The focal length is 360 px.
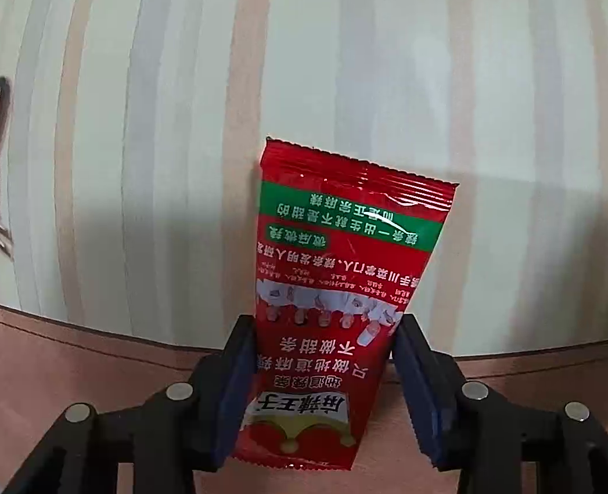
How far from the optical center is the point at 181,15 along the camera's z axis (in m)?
0.10

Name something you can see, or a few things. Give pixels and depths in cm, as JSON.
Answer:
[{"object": "striped cat-print bench mat", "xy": [525, 113], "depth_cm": 10.0}]

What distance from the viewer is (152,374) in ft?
0.45

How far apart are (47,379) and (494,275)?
8.78 inches

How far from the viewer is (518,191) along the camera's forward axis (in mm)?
107

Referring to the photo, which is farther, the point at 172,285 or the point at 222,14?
the point at 172,285

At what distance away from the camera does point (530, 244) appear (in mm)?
110

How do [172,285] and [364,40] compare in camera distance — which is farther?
[172,285]

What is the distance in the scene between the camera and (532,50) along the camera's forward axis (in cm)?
9.4

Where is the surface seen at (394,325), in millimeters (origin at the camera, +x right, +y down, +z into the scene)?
(27, 24, 103)

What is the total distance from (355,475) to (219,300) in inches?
4.06

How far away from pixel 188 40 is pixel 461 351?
0.15 meters

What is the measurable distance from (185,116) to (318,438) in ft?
0.40

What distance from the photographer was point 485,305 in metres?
0.12

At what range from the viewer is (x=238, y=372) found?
8.8 cm

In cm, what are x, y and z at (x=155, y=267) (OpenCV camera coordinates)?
(-5.6, 0.8, 12.6)

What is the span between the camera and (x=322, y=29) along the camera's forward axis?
0.10 metres
